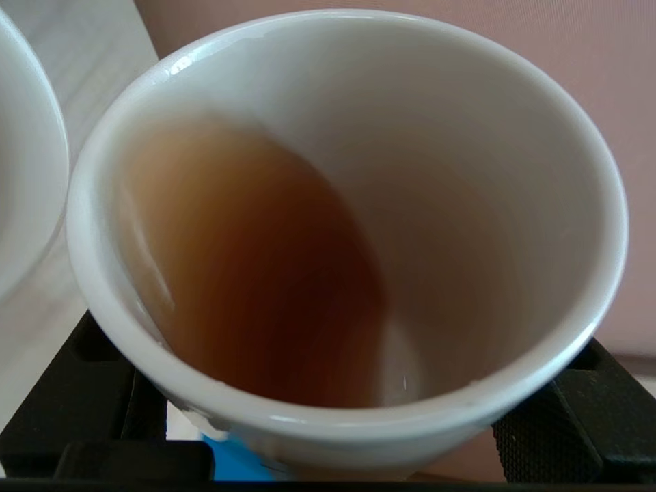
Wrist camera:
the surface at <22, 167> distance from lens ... 0.110 m
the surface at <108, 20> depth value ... 0.240 m
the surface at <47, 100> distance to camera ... 0.112 m
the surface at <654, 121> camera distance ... 0.278 m
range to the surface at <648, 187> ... 0.315 m
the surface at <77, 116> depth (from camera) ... 0.219 m
